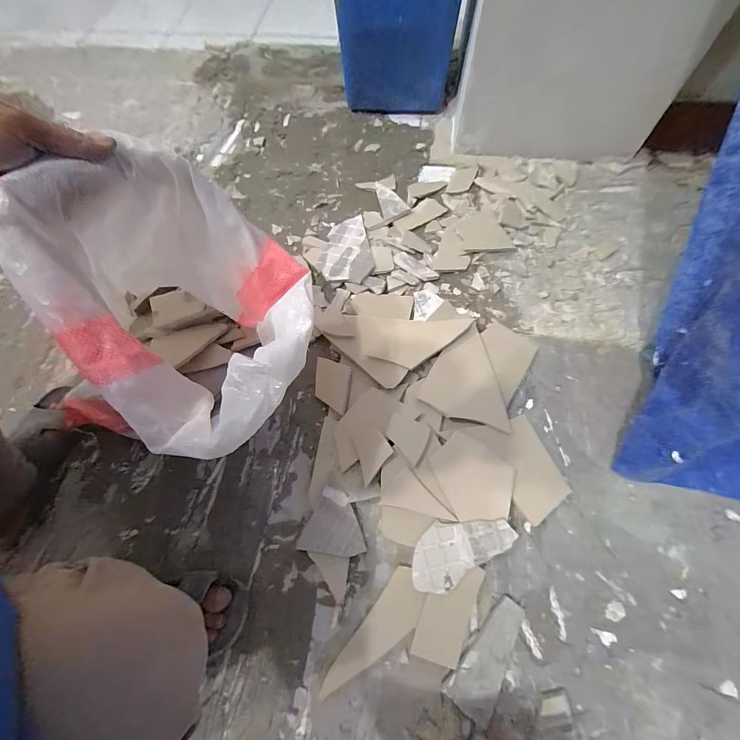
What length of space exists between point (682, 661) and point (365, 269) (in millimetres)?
795

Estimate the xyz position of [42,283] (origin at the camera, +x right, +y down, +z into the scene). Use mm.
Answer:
(-294, -78, 304)

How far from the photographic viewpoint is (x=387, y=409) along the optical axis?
580 mm

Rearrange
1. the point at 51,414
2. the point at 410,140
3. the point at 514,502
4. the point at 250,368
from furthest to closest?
the point at 410,140 > the point at 51,414 > the point at 514,502 > the point at 250,368

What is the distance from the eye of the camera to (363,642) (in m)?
0.49

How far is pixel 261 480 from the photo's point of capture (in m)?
0.58

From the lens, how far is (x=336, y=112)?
0.97 metres

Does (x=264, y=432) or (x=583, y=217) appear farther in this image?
(x=583, y=217)

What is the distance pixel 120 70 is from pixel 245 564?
61.06 inches

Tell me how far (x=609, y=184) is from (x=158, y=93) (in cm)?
133.7

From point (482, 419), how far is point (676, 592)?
35.7 cm

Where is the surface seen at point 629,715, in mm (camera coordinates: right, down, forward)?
(345, 458, 449)

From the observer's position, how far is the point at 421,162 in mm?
874

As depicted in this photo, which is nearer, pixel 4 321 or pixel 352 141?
pixel 4 321

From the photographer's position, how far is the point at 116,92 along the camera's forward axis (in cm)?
105.2

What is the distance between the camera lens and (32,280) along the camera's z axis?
0.30m

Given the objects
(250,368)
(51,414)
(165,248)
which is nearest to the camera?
(250,368)

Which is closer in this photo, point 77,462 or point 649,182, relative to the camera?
point 77,462

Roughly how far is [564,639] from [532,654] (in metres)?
0.05

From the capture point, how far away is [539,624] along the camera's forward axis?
0.49 m

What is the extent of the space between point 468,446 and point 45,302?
554 mm

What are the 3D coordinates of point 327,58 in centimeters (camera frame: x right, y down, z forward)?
(-13.9, -101.1, 109.8)

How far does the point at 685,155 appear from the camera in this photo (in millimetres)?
848
